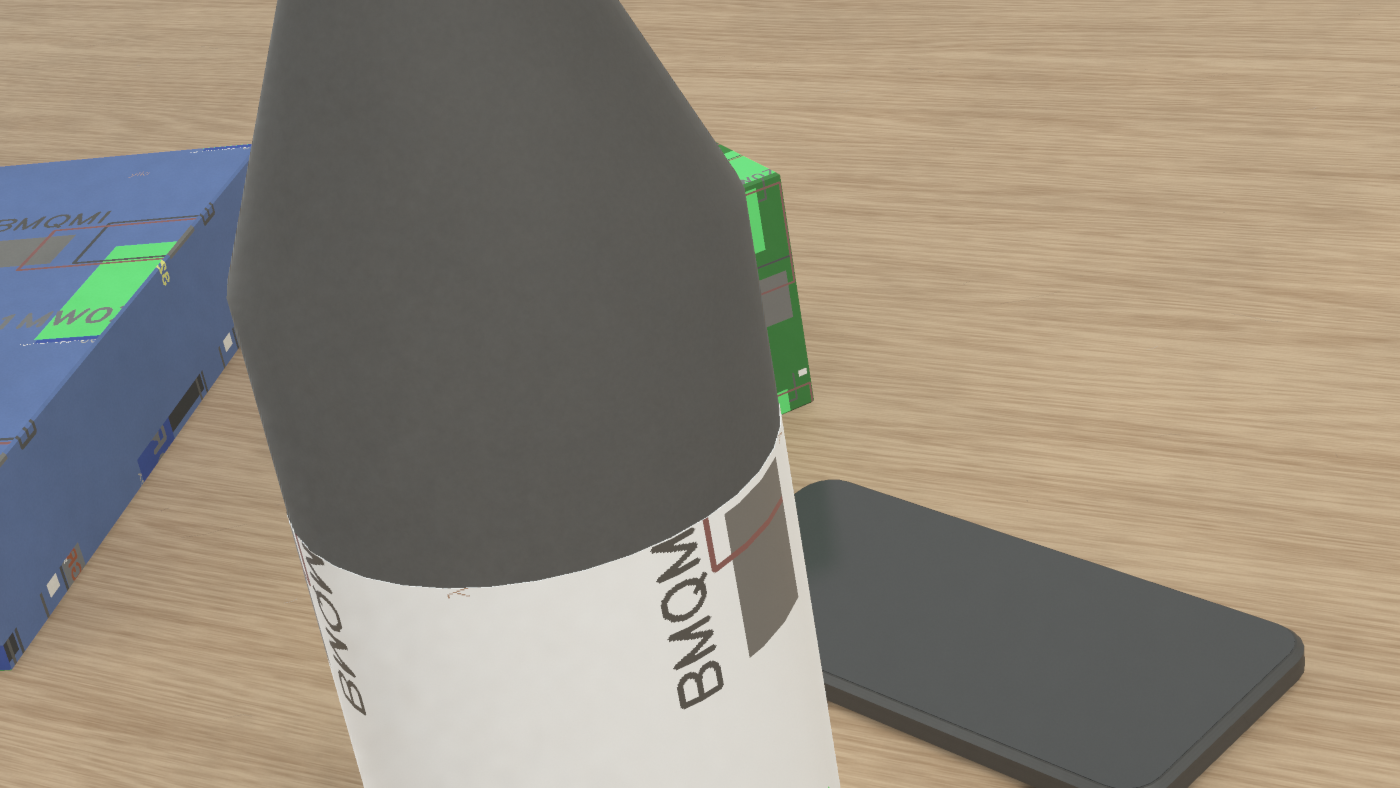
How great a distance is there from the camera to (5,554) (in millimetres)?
596

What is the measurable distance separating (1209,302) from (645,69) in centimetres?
39.9

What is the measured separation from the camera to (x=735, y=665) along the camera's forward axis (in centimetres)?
32.9

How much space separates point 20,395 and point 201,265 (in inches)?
4.35

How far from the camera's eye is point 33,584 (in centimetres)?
60.9

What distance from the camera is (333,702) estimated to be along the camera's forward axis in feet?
1.837

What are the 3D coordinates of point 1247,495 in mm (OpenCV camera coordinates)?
(140, 26, 578)

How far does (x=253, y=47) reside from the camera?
104.4 centimetres

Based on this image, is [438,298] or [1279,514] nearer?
[438,298]

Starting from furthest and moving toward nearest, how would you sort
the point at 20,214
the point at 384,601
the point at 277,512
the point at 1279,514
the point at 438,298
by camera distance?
the point at 20,214, the point at 277,512, the point at 1279,514, the point at 384,601, the point at 438,298

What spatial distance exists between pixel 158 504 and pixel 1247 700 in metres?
0.331

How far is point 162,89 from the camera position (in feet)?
3.316

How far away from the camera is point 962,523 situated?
572 mm

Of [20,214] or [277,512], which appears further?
[20,214]

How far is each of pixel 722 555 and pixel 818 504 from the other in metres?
0.271

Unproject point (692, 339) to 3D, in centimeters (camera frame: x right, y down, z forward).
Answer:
(-0.1, -0.7, 30.7)

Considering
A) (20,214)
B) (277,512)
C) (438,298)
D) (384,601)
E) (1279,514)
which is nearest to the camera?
(438,298)

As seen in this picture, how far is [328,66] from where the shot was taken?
294 millimetres

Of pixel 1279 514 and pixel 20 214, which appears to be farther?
pixel 20 214

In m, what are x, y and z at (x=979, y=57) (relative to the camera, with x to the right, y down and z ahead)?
(0.110, -0.132, 0.886)

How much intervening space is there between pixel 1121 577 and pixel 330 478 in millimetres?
276

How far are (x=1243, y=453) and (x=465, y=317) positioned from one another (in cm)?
35.1

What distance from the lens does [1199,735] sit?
1.584ft
